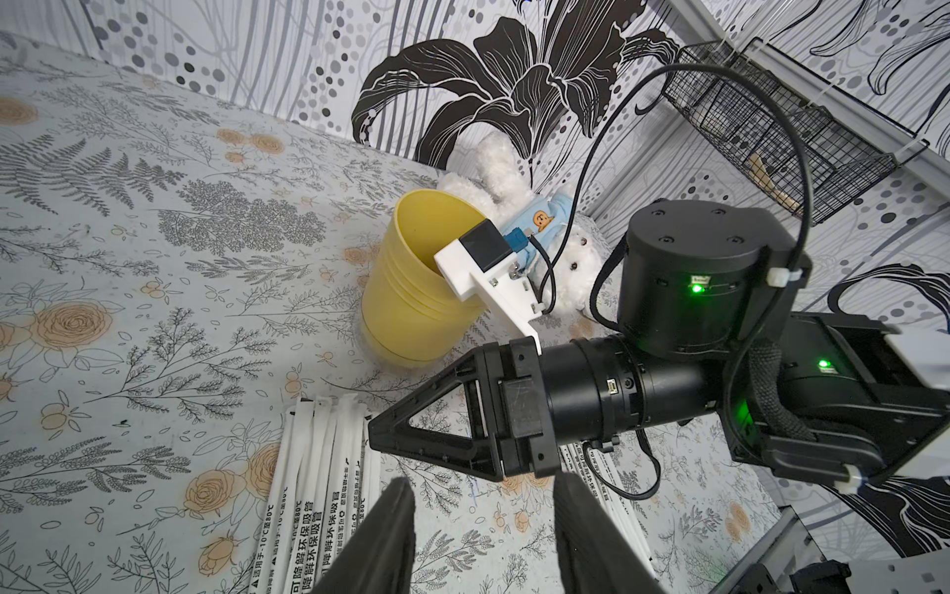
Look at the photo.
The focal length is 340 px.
Gripper pointing at the yellow cup at pixel (417, 318) with under 4 centimeters of offset from its axis?
[a] No
[b] Yes
a

Along the tool's pointing axis, how far past the tip is the yellow cup at pixel (417, 318)?
[a] 18 centimeters
[b] 34 centimeters
a

